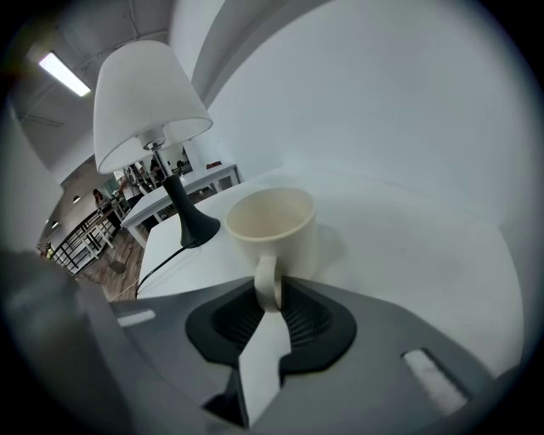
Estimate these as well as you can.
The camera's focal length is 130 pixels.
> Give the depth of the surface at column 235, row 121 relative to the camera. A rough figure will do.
Around 67 centimeters.
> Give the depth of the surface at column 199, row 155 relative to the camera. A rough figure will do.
Around 197 centimeters.
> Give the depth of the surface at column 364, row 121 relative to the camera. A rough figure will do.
Around 24 centimeters.
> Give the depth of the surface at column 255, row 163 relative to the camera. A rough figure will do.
Around 74 centimeters.
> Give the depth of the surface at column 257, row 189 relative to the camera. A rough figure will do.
Around 39 centimeters.
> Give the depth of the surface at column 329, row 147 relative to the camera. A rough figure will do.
Around 35 centimeters.
